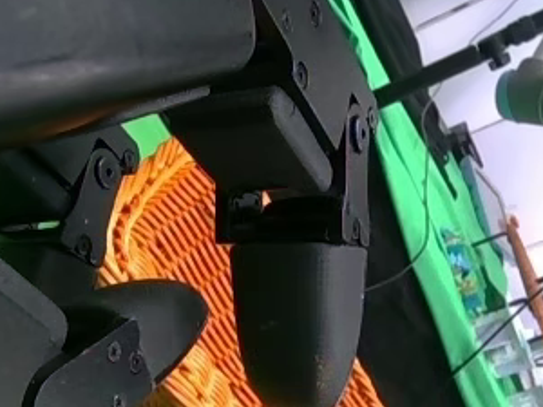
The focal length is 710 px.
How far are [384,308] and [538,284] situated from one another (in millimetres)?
382

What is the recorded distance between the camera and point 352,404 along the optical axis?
19.88 inches

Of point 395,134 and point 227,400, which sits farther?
point 395,134

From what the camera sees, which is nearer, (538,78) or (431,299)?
(431,299)

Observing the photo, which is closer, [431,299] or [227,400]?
[227,400]

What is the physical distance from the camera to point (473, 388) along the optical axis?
0.991 metres

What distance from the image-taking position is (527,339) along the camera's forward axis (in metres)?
1.047

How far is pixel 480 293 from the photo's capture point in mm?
1074

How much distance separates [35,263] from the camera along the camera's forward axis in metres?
0.146

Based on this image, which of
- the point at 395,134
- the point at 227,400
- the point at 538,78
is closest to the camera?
the point at 227,400

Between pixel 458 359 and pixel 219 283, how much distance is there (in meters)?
0.606

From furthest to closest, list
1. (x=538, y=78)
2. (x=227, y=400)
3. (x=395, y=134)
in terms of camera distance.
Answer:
(x=538, y=78)
(x=395, y=134)
(x=227, y=400)

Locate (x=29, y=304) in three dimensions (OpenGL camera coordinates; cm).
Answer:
(-3.9, -1.6, -11.3)

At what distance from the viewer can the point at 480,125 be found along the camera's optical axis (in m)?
1.759

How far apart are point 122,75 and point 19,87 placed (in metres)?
0.014

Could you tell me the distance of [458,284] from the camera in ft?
3.318

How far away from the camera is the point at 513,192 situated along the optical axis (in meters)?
1.811

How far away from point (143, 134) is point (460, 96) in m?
1.333

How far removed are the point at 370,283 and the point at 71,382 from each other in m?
0.852

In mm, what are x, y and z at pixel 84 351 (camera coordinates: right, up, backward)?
(-33, -26, -122)

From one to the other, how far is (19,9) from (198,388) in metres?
0.240

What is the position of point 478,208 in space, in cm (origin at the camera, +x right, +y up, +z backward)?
(43.0, -1.3, -147.7)

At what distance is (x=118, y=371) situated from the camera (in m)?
0.130
